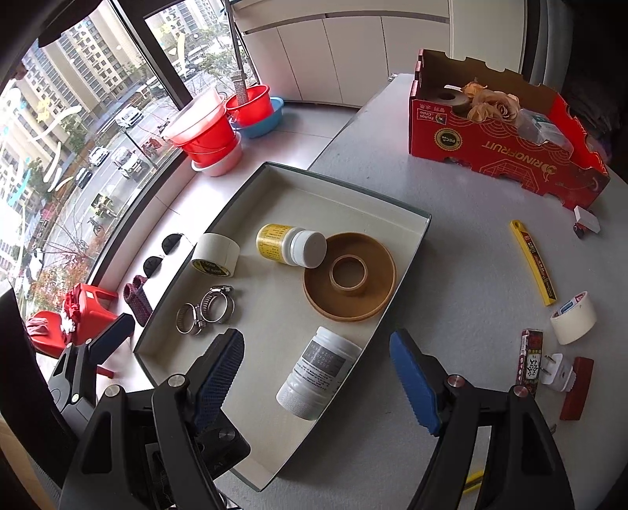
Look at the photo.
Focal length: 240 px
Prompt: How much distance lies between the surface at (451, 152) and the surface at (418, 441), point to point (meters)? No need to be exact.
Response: They're about 0.31 meters apart.

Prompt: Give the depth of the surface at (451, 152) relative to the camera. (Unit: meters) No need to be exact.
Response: Approximately 0.24 meters.

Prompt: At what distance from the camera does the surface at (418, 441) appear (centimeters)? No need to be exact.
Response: Around 15 centimeters.

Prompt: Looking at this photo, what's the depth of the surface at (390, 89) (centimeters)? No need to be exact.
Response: Approximately 35 centimeters.

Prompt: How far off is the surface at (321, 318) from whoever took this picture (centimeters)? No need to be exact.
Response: Somewhere near 21 centimeters.

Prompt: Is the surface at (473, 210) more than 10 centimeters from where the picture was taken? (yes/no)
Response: Yes.

